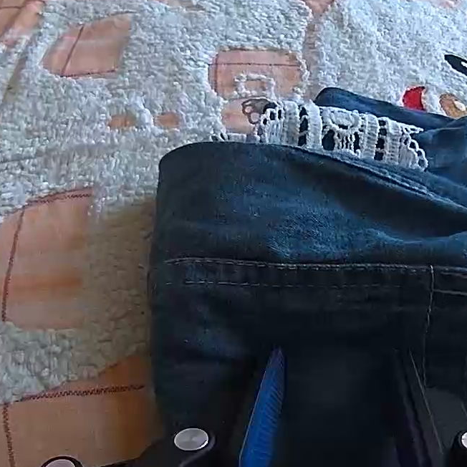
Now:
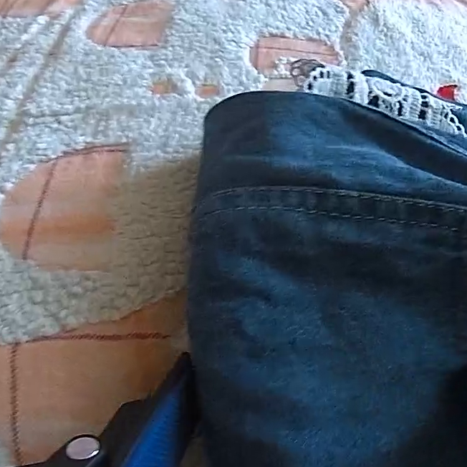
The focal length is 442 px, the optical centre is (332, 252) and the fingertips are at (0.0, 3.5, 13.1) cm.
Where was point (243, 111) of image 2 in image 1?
[190, 167]
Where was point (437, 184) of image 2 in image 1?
[377, 244]
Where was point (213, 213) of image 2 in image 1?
[165, 283]
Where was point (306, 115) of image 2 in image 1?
[251, 172]
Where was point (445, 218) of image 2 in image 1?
[386, 278]
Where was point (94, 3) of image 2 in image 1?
[51, 25]
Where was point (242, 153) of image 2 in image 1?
[189, 218]
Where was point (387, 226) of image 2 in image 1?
[327, 293]
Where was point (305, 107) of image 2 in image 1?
[250, 162]
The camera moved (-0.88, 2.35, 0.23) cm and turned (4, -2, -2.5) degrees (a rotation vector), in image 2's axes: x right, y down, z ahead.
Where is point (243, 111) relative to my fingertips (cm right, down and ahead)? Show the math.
In image 1: (190, 167)
Lens distortion: small
Without the rotation = (190, 167) rotated by (-4, 2, 2.5) degrees = (211, 194)
Shift in y = 194 − 111 = 83 px
Pixels from centre = 194 − 252 = -58 px
Depth = (focal length × move down − pixels from centre × move ahead) / shift = (442 × 2.35 − (-58) × 0.23) / 83 = (1038.7 − (-13.34)) / 83 = 1052.04 / 83 = 12.7 cm
Right of the camera ≈ -2.7 cm
Down from the camera ≈ -4.3 cm
Offset = (right, down, depth) − fingertips = (-2.7, -4.3, 12.7) − (0.0, 3.5, 13.1) = (-2.7, -7.8, -0.4) cm
Would the fingertips close on that exact spot? no
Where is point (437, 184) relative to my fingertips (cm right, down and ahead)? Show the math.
In image 1: (377, 244)
Lens distortion: small
Without the rotation = (377, 244) rotated by (-4, 2, 2.5) degrees = (392, 277)
Shift in y = 277 − 184 = 93 px
Pixels from centre = 277 − 252 = 25 px
Depth = (focal length × move down − pixels from centre × move ahead) / shift = (442 × 2.35 − 25 × 0.23) / 93 = (1038.7 − 5.75) / 93 = 1032.95 / 93 = 11.1 cm
Right of the camera = (x − centre x) × depth / focal length = (437 − 332) × 11.1 / 442 = 2.6 cm
Down from the camera = (y − centre y) × depth / focal length = (184 − 252) × 11.1 / 442 = -1.7 cm
Offset = (right, down, depth) − fingertips = (2.6, -1.7, 11.1) − (0.0, 3.5, 13.1) = (2.6, -5.2, -2.0) cm
Would the fingertips close on that exact spot? no
